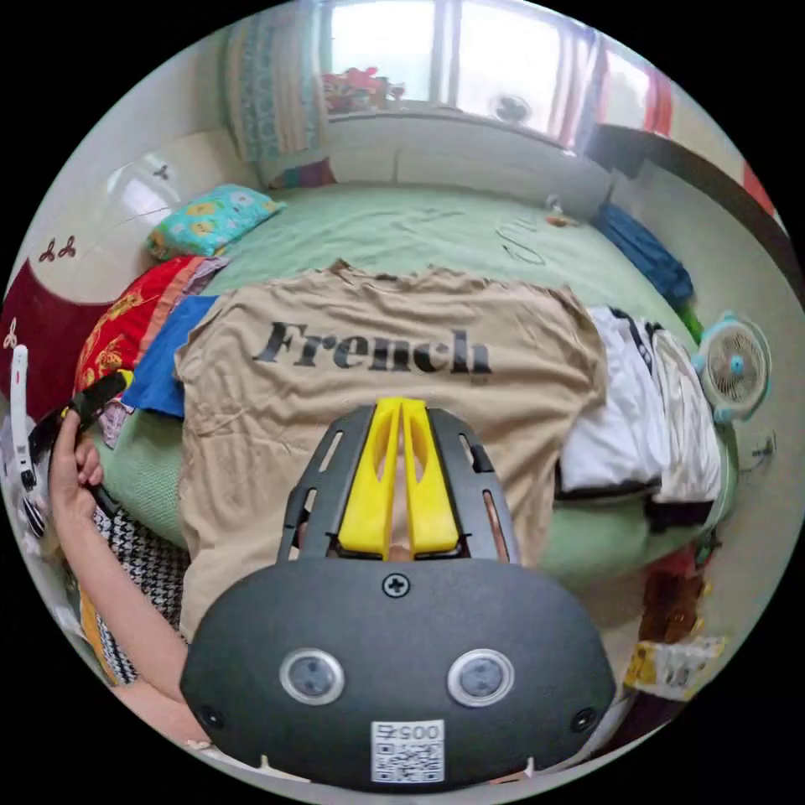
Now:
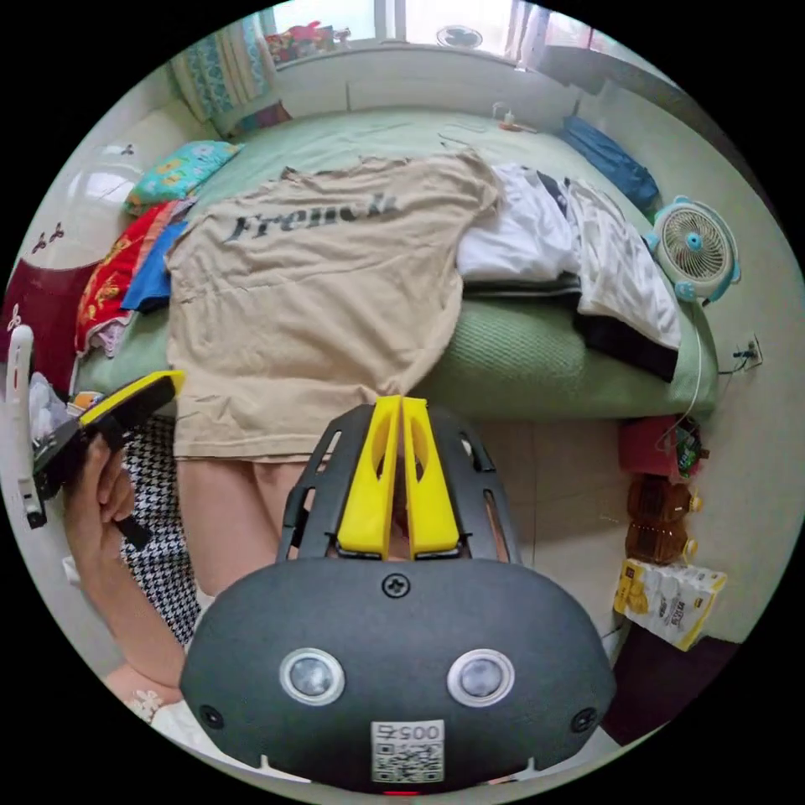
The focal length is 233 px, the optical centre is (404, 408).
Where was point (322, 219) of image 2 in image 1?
[390, 360]
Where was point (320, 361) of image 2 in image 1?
hidden
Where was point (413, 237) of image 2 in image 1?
[515, 424]
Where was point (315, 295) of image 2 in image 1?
hidden
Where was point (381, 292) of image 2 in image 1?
hidden
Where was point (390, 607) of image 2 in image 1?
on the gripper
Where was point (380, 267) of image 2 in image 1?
hidden
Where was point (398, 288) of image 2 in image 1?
hidden
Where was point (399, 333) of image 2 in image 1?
hidden
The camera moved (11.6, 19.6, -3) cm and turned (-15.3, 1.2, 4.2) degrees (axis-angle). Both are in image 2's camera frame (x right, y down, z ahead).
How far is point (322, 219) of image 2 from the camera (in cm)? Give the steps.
Same point in image 1: (390, 360)
Lens distortion: too large to triangulate
Depth ~ 33.7 cm
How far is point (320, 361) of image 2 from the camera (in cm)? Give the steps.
Same point in image 1: hidden, so can't triangulate
Depth ~ 29.3 cm
